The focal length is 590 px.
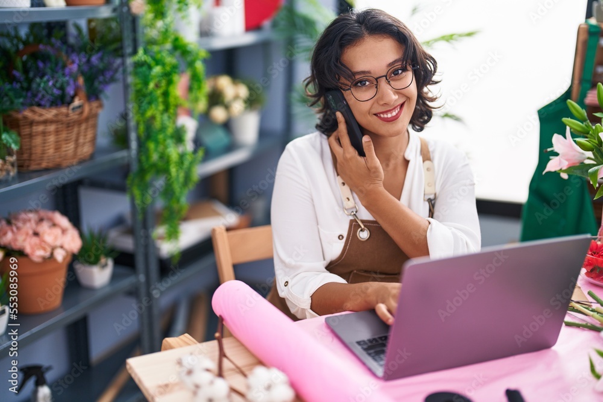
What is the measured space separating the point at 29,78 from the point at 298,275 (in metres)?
0.95

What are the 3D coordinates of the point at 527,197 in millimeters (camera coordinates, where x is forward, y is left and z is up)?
(2035, -786, 13)

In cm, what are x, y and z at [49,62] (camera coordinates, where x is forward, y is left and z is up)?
(165, 71, 39)

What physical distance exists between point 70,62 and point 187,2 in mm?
533

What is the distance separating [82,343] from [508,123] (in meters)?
2.08

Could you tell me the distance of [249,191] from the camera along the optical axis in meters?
3.12

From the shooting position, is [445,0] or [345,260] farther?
[445,0]

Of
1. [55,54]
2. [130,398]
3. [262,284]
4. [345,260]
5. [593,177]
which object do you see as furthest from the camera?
[262,284]

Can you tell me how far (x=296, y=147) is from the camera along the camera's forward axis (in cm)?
145

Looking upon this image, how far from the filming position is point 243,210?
302 centimetres

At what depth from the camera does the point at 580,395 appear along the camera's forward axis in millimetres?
823

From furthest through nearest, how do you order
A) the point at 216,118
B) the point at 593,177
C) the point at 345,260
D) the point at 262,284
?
the point at 262,284
the point at 216,118
the point at 345,260
the point at 593,177

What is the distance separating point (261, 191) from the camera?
3.11 meters

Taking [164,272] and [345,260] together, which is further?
[164,272]

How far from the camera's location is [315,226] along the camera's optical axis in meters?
1.39

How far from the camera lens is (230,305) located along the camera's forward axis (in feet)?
3.18

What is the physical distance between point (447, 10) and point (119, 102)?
4.90 ft

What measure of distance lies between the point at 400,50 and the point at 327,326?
2.26ft

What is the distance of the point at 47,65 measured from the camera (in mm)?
1642

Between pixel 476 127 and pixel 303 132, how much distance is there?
851mm

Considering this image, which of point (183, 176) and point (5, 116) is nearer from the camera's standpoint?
point (5, 116)

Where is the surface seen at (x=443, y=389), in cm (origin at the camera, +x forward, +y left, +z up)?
(83, -20, -27)

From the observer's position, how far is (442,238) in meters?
1.31
